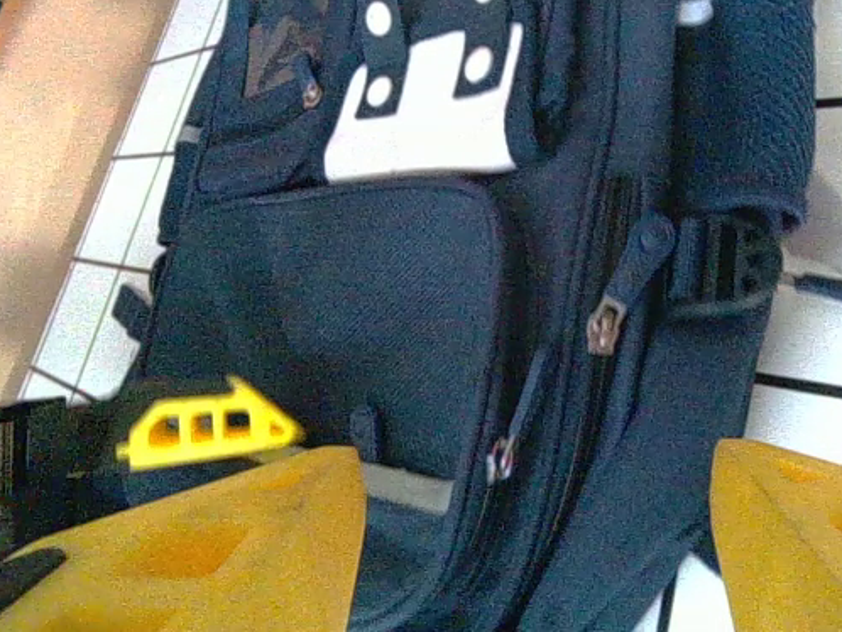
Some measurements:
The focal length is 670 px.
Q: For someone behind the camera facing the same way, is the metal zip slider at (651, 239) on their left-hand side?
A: No
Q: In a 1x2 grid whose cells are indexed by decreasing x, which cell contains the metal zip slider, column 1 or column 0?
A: Column 0
